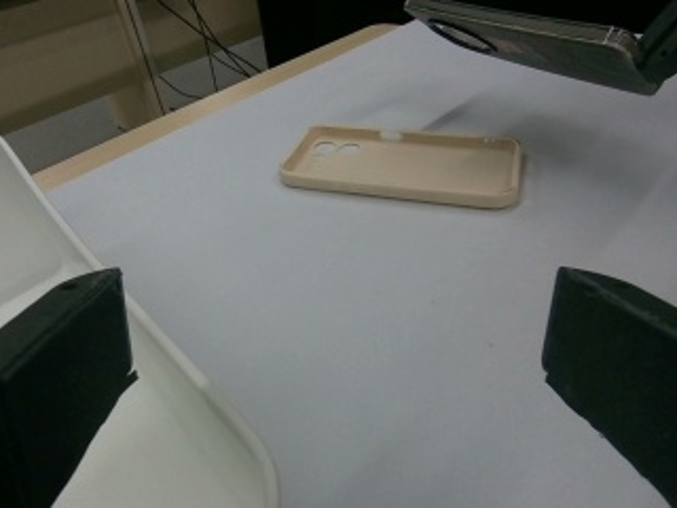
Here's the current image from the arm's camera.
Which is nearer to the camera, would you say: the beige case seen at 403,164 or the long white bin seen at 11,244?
the long white bin
